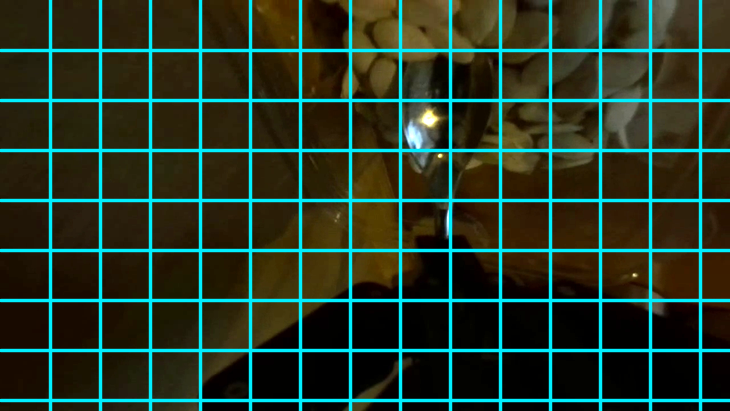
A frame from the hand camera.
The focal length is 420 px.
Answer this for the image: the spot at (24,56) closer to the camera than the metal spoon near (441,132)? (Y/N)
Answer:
Y
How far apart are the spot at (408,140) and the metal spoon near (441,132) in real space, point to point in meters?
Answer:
0.012
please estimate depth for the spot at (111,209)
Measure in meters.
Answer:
0.109
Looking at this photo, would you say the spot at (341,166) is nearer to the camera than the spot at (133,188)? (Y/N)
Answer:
N
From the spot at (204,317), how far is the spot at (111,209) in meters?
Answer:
0.055
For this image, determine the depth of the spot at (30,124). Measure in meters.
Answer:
0.089
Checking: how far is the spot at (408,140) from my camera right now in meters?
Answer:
0.154
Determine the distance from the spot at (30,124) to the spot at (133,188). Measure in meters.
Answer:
0.028
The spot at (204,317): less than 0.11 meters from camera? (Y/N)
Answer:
N
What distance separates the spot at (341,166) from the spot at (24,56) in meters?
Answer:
0.135
